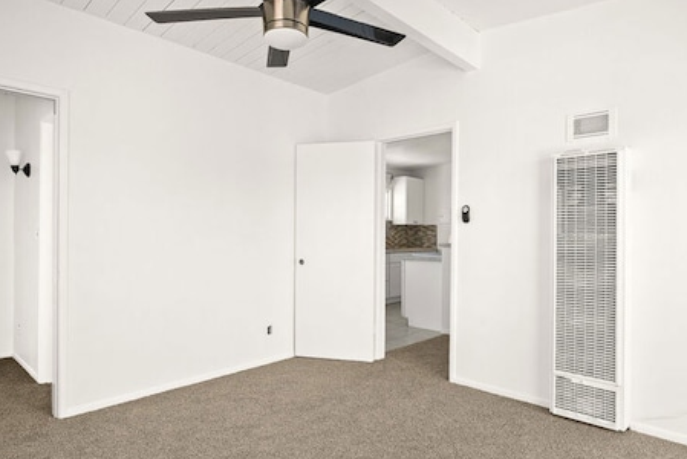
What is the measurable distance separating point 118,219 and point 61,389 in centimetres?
113

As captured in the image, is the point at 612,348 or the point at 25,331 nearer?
the point at 612,348

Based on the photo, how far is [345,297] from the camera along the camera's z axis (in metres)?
4.31

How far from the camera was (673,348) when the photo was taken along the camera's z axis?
2721mm

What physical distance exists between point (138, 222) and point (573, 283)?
291 cm

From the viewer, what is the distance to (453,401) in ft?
10.7

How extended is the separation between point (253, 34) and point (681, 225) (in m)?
2.98

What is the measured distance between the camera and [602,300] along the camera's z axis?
285 centimetres

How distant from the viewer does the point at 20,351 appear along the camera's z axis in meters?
4.21

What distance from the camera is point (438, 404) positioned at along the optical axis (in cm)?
319

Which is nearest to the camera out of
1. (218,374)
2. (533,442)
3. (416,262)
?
(533,442)

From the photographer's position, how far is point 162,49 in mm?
3419

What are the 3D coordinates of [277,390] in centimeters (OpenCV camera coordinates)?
(-49, 119, 344)

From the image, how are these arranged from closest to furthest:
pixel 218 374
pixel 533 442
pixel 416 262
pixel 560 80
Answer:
1. pixel 533 442
2. pixel 560 80
3. pixel 218 374
4. pixel 416 262

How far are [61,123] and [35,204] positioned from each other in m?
1.30

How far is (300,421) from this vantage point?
2886mm

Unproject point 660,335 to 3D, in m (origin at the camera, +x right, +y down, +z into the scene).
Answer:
(1.84, 0.62, 2.77)

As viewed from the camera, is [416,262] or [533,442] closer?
[533,442]

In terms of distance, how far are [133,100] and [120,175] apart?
535 millimetres

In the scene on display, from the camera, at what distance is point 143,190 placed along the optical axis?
3309mm

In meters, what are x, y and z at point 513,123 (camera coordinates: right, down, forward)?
(1.20, -0.75, 3.39)

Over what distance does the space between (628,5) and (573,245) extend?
1.47 meters

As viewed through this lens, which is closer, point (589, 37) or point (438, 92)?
point (589, 37)
